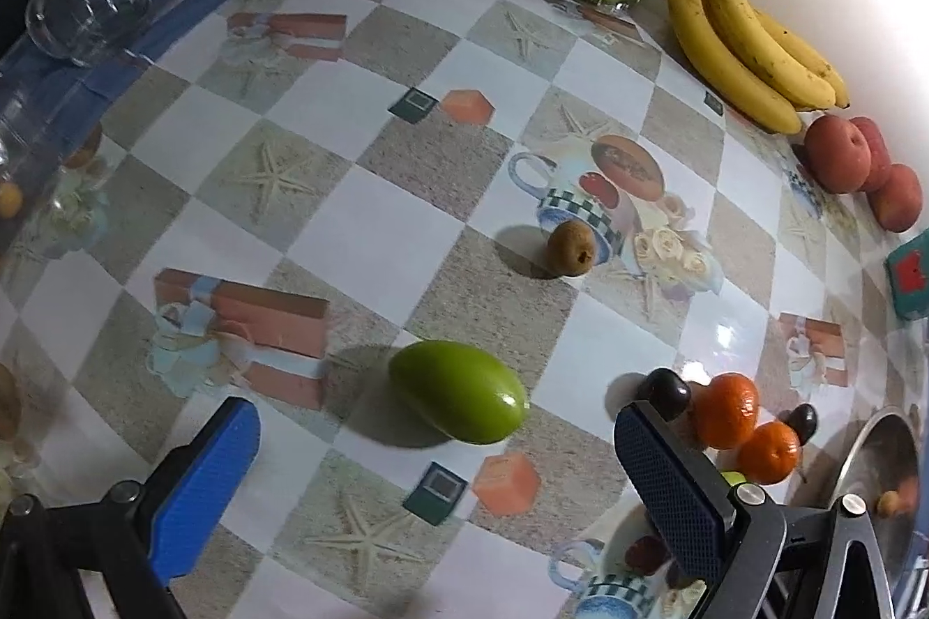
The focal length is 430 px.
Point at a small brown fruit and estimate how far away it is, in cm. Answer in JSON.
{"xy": [571, 248], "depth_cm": 18.8}
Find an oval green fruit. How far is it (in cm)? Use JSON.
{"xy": [455, 387], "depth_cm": 15.2}
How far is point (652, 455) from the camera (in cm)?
8.7
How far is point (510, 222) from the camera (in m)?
0.213
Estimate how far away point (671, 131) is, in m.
0.250
